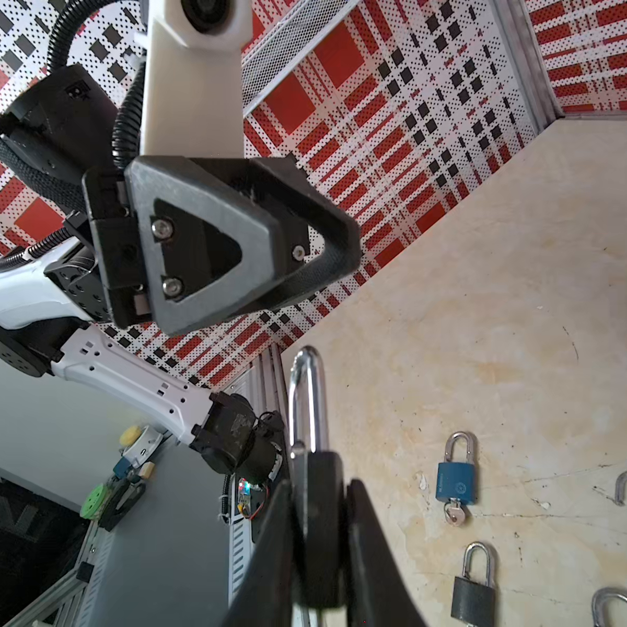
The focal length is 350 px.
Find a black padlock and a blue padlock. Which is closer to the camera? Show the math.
Black padlock: pixel (472, 606), depth ≈ 28.9 cm
Blue padlock: pixel (455, 473), depth ≈ 36.3 cm
Comparison: 28.9 < 36.3
Answer: black padlock
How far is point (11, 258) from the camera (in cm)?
34.8
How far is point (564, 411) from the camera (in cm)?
34.9
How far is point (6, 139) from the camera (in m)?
0.18
